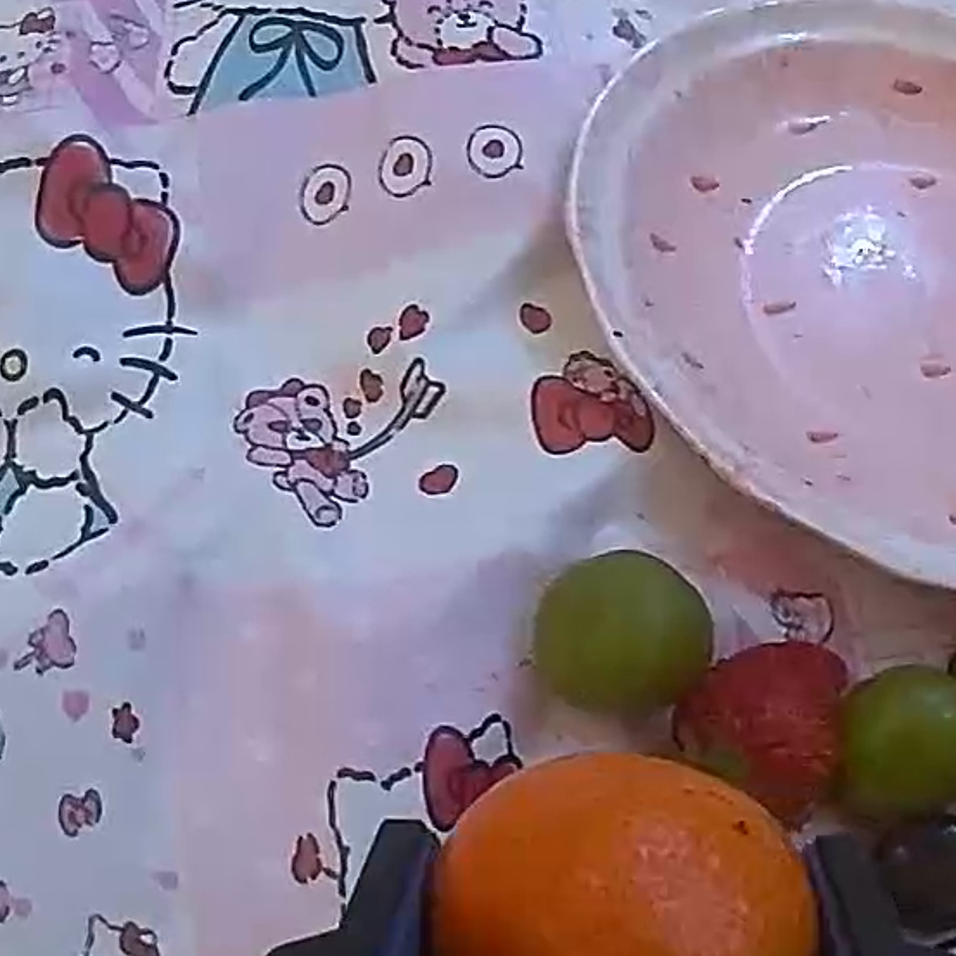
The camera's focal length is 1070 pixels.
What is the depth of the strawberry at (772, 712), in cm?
19.9
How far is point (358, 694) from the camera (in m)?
0.196
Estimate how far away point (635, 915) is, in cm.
9.5
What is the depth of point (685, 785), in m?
0.107
